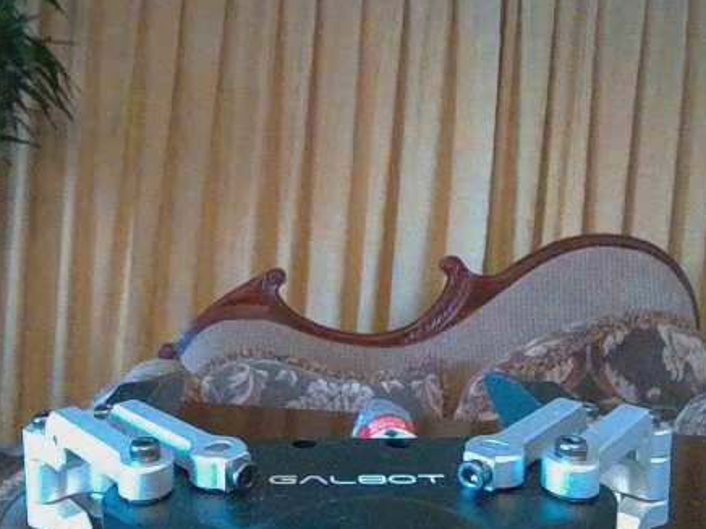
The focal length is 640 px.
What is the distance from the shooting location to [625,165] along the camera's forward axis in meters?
2.692

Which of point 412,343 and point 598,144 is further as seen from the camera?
point 598,144

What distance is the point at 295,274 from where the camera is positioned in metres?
2.541

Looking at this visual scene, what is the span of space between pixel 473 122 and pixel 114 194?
1.455 m

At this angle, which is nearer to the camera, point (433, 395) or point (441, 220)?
point (433, 395)

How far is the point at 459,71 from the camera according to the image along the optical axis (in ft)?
8.379

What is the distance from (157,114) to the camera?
8.024ft

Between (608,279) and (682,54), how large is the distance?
1229 millimetres

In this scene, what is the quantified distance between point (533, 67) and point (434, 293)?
3.294 ft

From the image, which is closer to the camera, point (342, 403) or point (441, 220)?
point (342, 403)

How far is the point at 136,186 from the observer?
246.1cm

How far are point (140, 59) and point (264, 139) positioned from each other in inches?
23.05

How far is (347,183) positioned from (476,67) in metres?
0.693

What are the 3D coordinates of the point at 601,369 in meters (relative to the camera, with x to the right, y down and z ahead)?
(0.681, 0.288, 1.825)

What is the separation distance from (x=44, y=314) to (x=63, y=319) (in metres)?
0.082

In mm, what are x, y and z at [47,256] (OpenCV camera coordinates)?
(-1204, -31, 2432)

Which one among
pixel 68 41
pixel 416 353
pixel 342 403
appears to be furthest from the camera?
pixel 68 41

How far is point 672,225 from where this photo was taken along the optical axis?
2.719 m

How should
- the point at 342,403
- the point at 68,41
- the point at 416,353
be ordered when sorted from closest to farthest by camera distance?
the point at 342,403 < the point at 416,353 < the point at 68,41

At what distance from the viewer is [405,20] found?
2523 mm

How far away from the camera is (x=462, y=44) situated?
254.7 cm

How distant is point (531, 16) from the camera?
8.521 feet

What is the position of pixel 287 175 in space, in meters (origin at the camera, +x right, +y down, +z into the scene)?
(-0.261, -0.354, 2.511)
